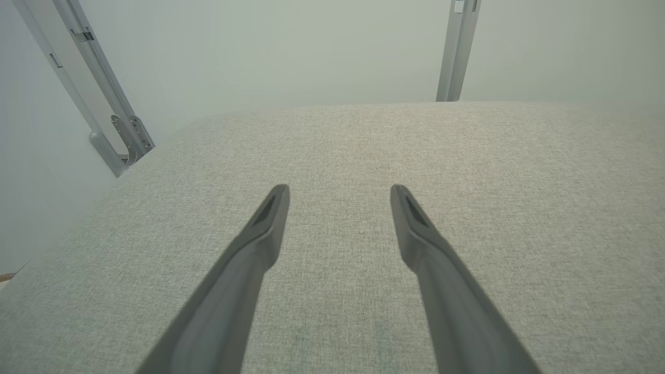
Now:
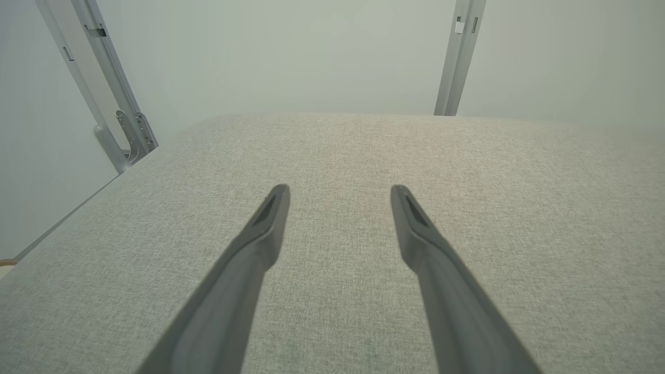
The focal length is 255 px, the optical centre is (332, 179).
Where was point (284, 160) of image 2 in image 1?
[278, 159]
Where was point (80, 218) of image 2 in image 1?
[66, 234]
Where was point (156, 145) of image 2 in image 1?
[151, 149]
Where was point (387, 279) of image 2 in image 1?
[391, 289]
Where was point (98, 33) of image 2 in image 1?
[85, 37]
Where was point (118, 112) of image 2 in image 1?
[113, 117]
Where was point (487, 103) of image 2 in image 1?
[492, 85]
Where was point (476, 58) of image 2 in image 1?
[479, 38]
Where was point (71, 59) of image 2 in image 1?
[60, 65]
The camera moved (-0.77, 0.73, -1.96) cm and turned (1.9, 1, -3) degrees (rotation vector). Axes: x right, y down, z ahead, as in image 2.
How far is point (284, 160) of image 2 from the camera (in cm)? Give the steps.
In image 1: (278, 159)
Lens distortion: small
Without the rotation = (278, 159) rotated by (-1.9, -1, 3) degrees = (274, 165)
Parallax in x = 274 - 284 = -10 px
Pixels from centre = 274 - 332 = -58 px
Depth = (focal length · move right - pixels from centre · move ahead) / parallax = (255 · (-0.77) - (-58) · (-1.96)) / (-10) = (-196.35 - 113.68) / (-10) = -310.03 / (-10) = 31.0 cm
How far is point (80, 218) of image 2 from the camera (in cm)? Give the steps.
In image 1: (66, 234)
Lens distortion: too large to triangulate
Estimated depth ≈ 23.9 cm
